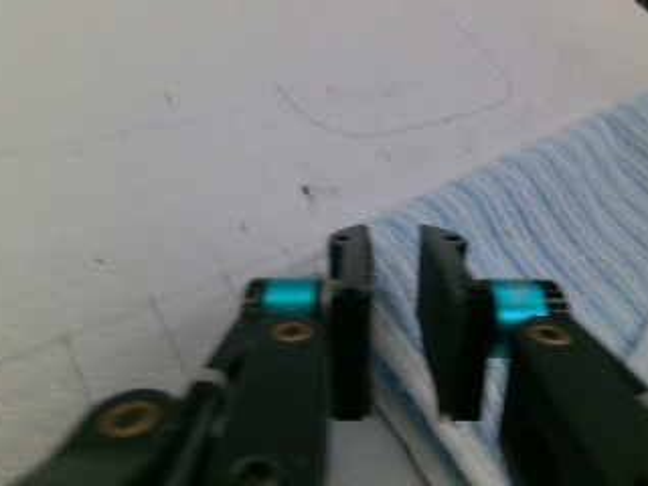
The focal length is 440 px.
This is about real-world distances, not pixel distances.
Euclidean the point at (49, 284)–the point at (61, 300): 0.5 centimetres
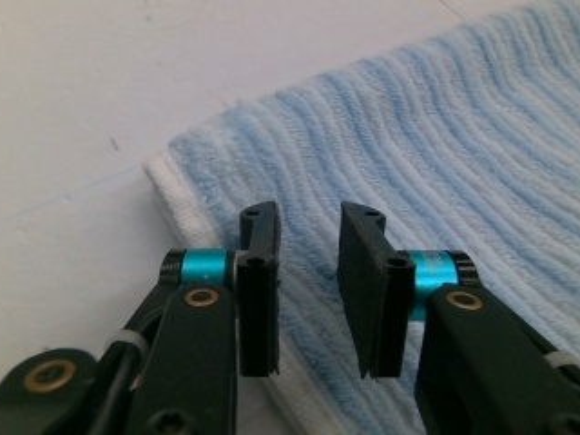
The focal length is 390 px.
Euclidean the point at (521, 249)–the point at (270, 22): 14.1 centimetres
